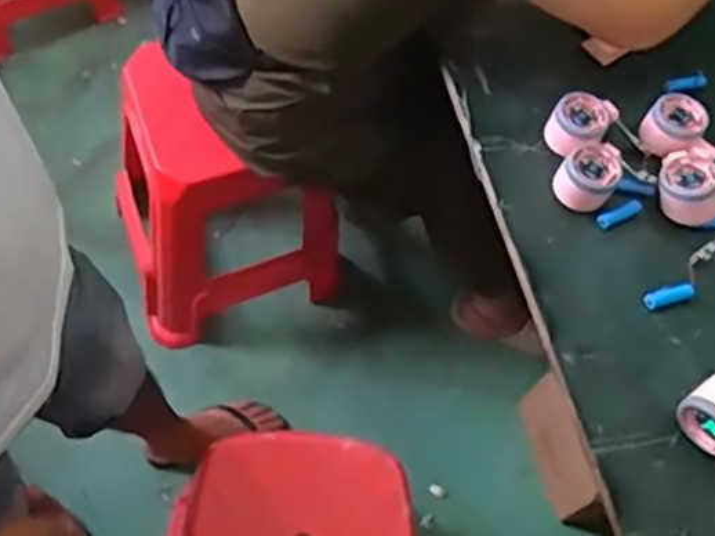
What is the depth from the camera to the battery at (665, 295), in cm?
86.1
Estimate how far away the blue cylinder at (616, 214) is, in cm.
90.4
